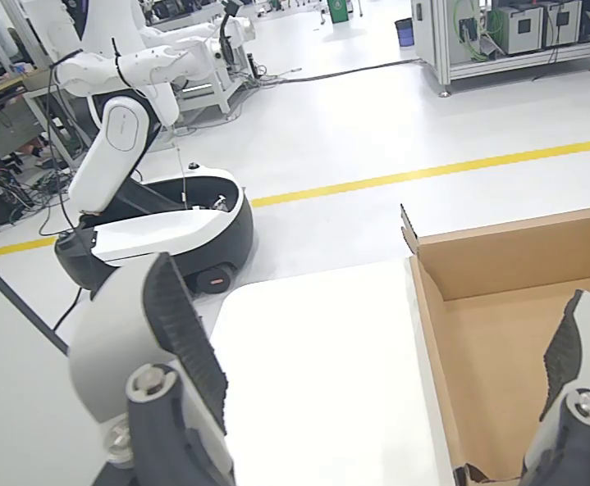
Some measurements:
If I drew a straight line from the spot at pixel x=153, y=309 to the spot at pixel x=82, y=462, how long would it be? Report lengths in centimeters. roughly 60.5 cm
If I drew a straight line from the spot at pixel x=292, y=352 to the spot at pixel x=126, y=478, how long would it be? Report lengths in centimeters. roughly 33.6 cm
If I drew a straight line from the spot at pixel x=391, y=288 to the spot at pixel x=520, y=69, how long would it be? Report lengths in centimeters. roughly 327.7 cm
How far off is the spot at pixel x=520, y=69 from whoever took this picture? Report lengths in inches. 113.6 in, roughly.
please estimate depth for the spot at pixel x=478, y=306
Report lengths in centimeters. Roughly 37.2 cm from the viewpoint.
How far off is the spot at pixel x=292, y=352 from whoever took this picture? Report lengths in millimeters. 410 mm or so.
